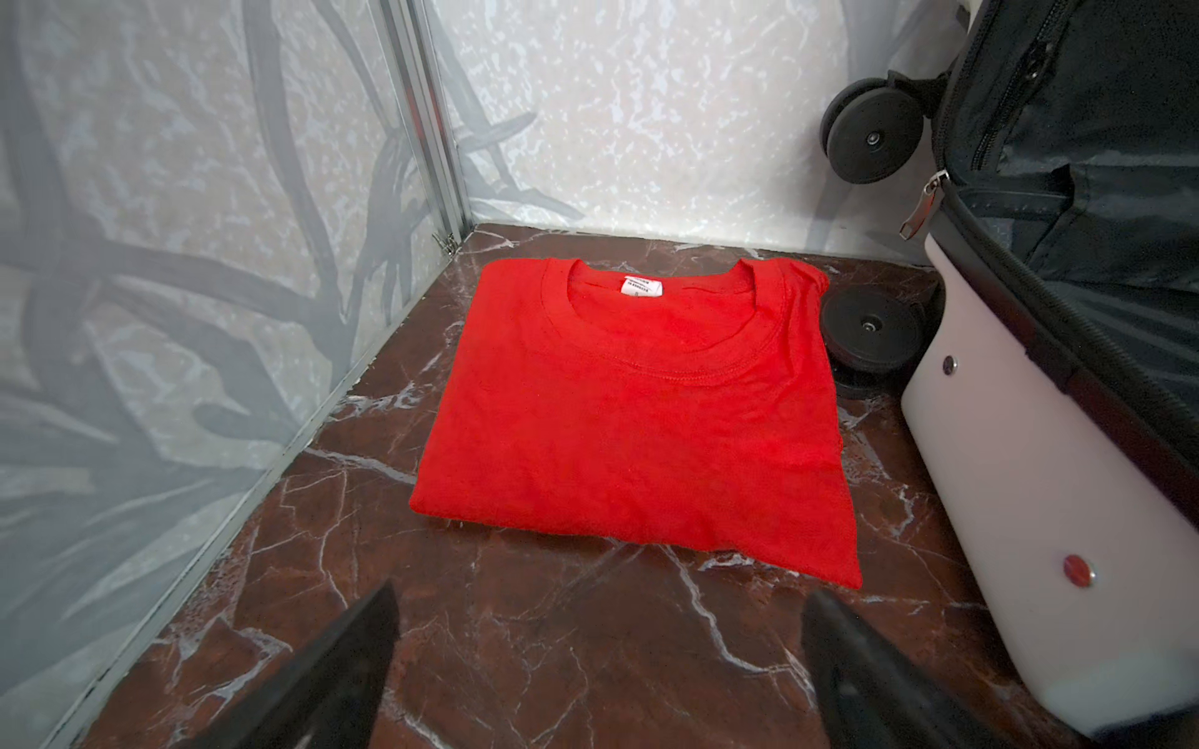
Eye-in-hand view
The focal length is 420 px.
Input: Sliding the luggage straight sideways out of the frame, which way is the shorter trip, right or left?
Output: Right
Input: Would the caster wheel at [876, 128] overhang the gripper more than the red T-shirt at [639, 419] does?
Output: No
Input: If the two were slid sideways, each keeping its distance from the camera, until they overlapped in the picture, which of the luggage or the caster wheel would be on top?
Output: The luggage
Input: A scanner reads this picture one horizontal line at a time, beginning with the bottom line. Which of the caster wheel or the luggage does it reach first?
Output: The luggage
Input: Moving the luggage the least distance sideways to touch a side border, which border, right or left, would it touch?
Output: Right
